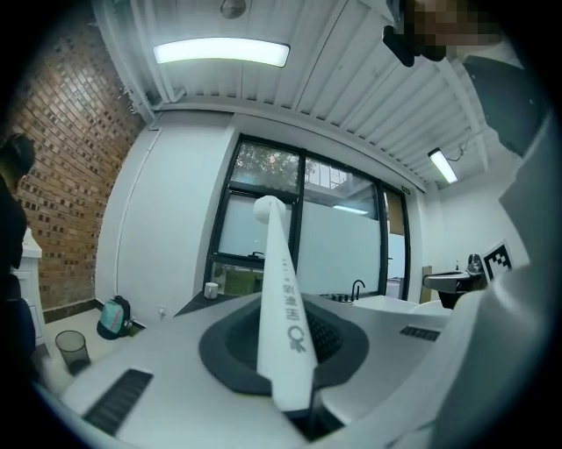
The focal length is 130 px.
Q: Find the distance between the spot at (313, 271) and the camera. Use metres. Number only.
A: 2.05
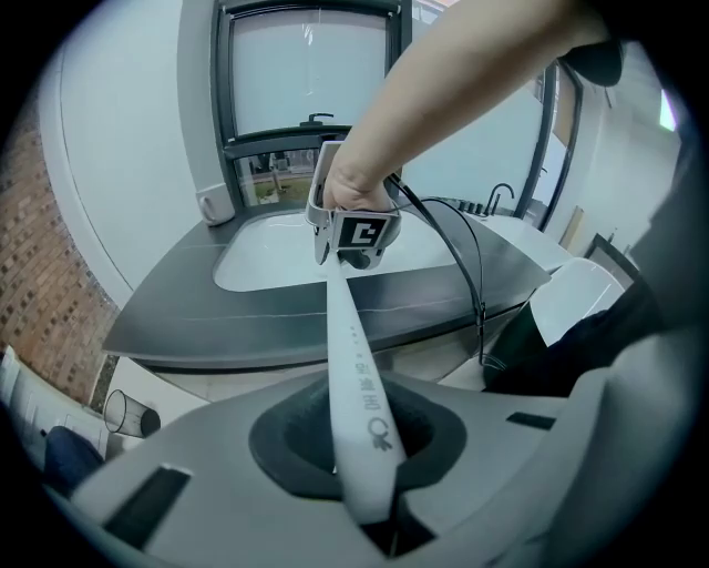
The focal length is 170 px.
Q: Find the distance between the spot at (230, 178) and the camera. Use metres. Number only.
A: 0.82
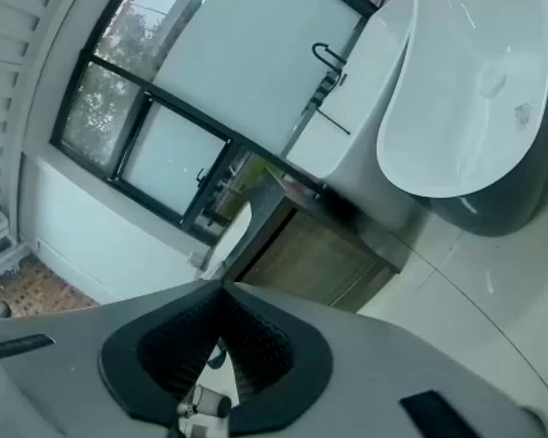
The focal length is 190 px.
Q: Find the distance between the spot at (98, 250) and the camera. Use metres. Number only.
A: 1.73
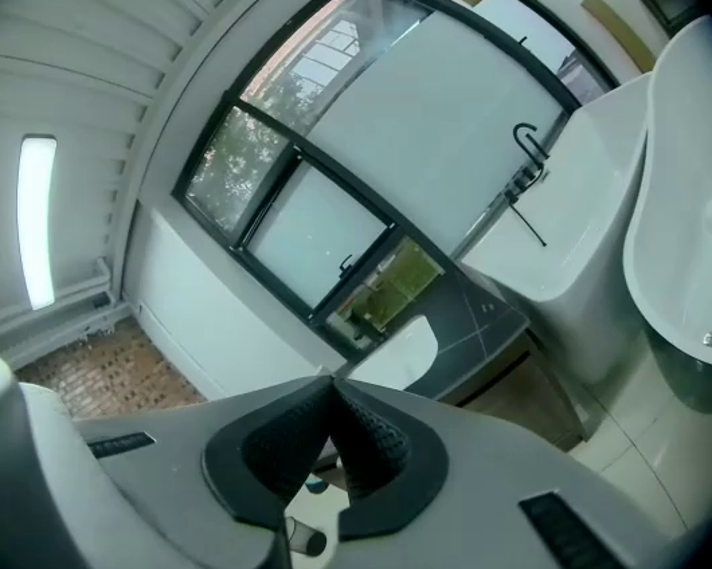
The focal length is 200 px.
Q: Find the distance between the spot at (163, 228) and the camera. Use metres. Number only.
A: 1.38
